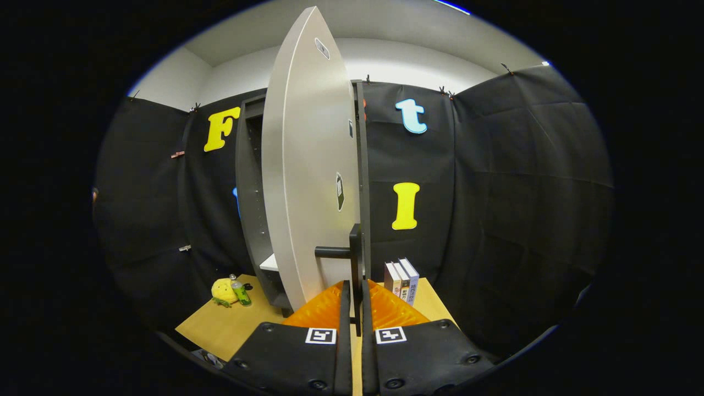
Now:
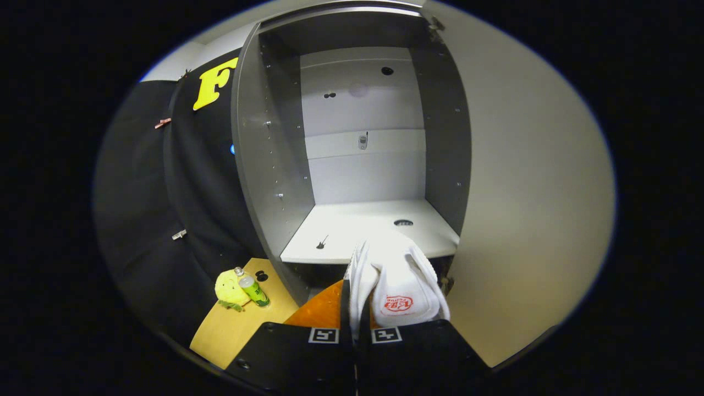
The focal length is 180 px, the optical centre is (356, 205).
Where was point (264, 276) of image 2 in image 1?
[249, 287]
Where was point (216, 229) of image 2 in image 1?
[217, 248]
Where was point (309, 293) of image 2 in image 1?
[278, 295]
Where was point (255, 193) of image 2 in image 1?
[247, 232]
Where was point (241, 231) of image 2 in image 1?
[236, 253]
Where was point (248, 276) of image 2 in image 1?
[238, 282]
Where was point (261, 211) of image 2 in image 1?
[250, 242]
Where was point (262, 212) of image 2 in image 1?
[250, 242]
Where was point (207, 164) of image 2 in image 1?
[214, 199]
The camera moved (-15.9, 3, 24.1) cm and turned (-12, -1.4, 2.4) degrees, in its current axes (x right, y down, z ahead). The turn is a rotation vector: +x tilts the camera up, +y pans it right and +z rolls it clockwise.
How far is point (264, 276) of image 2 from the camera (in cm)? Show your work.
Same point in image 1: (249, 287)
Lens distortion: too large to triangulate
Depth by eye ≈ 60.0 cm
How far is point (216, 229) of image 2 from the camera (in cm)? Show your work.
Same point in image 1: (217, 248)
Lens distortion: too large to triangulate
Depth by eye ≈ 62.5 cm
